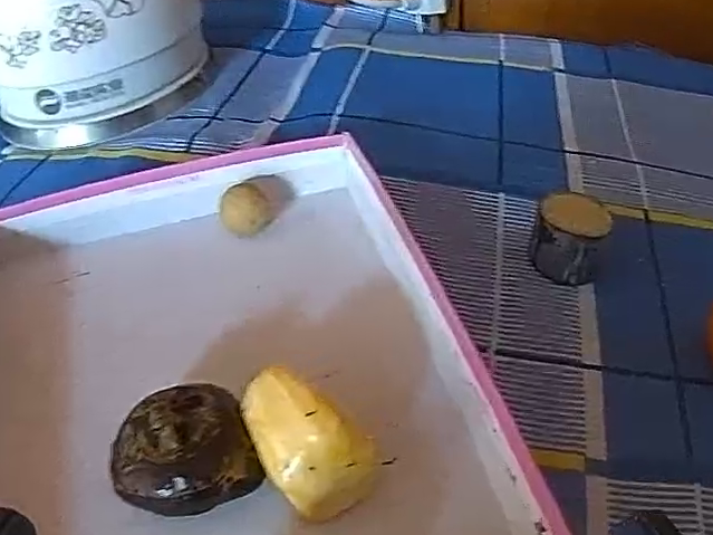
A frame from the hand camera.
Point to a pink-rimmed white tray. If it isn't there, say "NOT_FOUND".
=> 431,297
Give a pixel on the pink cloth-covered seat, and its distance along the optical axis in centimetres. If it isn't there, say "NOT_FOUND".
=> NOT_FOUND
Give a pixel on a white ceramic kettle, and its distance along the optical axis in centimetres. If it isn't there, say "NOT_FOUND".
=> 83,24, 34.4 centimetres
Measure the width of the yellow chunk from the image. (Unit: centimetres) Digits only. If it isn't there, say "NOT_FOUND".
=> 3.0
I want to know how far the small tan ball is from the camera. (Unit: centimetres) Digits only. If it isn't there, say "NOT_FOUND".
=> 29.8
